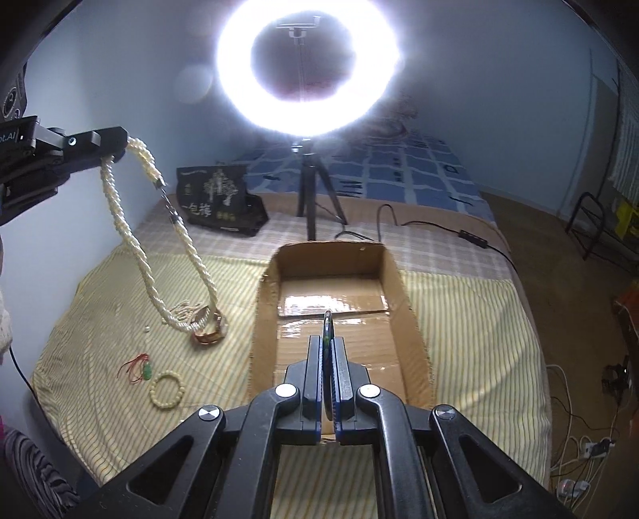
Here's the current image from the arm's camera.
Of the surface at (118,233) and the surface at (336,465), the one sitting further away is the surface at (118,233).
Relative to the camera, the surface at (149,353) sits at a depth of 30cm.
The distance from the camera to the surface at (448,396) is 25cm.
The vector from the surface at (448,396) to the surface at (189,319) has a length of 38cm.
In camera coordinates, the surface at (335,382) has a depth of 8cm.
